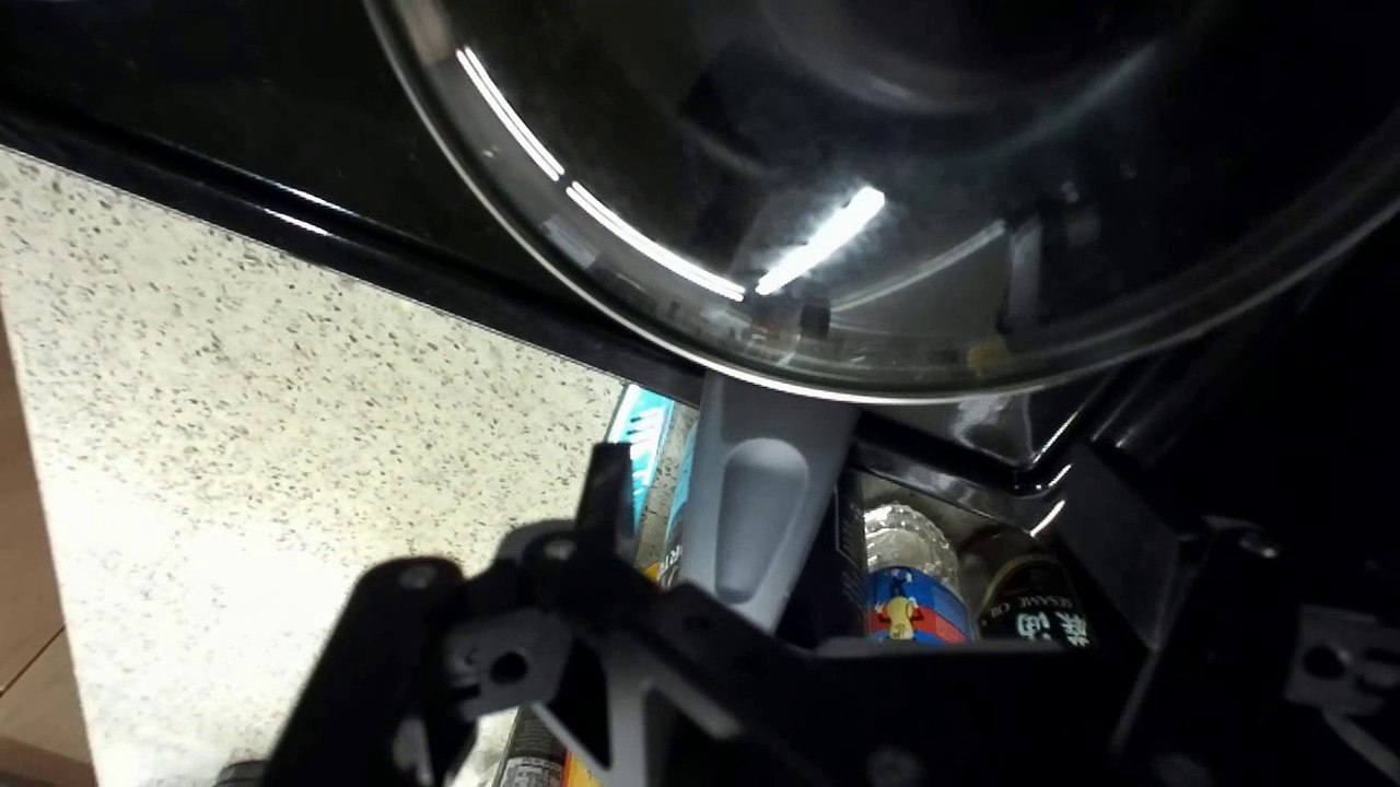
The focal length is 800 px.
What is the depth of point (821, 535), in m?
0.285
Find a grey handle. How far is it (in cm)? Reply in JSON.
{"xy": [770, 435], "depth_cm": 19.9}
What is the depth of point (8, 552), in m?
0.966
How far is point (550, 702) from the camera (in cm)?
11.5
